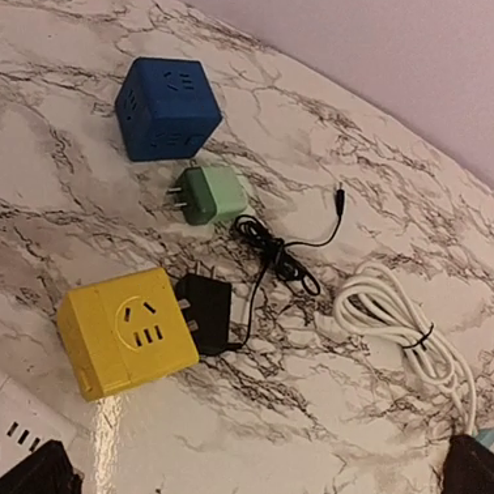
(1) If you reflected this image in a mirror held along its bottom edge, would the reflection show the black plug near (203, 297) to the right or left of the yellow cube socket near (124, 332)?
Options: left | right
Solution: right
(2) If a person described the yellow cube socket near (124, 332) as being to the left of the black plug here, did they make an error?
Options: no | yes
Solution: no
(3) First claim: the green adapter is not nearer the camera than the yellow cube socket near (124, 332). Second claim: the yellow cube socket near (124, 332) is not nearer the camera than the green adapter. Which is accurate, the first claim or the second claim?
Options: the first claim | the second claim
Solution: the first claim
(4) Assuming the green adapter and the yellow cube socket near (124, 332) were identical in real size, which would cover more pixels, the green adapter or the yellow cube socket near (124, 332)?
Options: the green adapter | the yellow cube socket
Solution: the yellow cube socket
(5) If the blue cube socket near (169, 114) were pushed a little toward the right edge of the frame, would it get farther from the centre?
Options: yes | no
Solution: no
